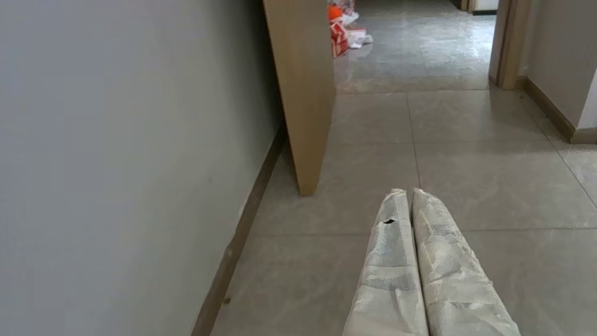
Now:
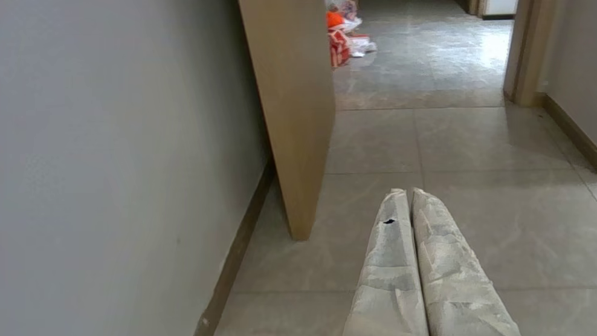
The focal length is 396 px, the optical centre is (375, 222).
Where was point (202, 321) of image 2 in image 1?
[227, 252]
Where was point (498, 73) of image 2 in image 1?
[485, 61]
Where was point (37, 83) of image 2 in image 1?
[125, 34]
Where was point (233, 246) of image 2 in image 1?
[250, 198]
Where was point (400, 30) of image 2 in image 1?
[396, 24]
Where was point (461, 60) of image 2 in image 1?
[452, 51]
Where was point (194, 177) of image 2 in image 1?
[221, 131]
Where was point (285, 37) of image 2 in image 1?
[295, 16]
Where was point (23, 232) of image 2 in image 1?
[118, 138]
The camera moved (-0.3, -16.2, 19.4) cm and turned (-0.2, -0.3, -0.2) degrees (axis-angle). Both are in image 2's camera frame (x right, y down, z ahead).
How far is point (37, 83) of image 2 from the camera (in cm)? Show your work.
In image 1: (125, 34)
Lens distortion: small
With the camera's turn undone = (125, 34) rotated by (0.2, 0.3, 0.2) degrees = (128, 32)
Parallax in x = 128 − 37 = 91 px
Pixels from centre = 128 − 375 = -247 px
Depth = (focal length × move right − pixels from centre × move ahead) ÷ parallax = (396 × (-0.3) − (-247) × 19.4) ÷ 91 = (-118.8 − (-4791.8)) ÷ 91 = 4673 ÷ 91 = 51.4 cm
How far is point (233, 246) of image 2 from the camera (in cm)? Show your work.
In image 1: (250, 198)
Lens distortion: small
With the camera's turn undone = (250, 198) rotated by (0.2, 0.3, 0.2) degrees = (252, 196)
Parallax in y = 196 − 246 = -50 px
Pixels from centre = 196 − 222 = -26 px
Depth = (focal length × move down − pixels from centre × move ahead) ÷ parallax = (396 × (-16.2) − (-26) × 19.4) ÷ (-50) = (-6415.2 − (-504.4)) ÷ (-50) = -5910.8 ÷ (-50) = 118.2 cm
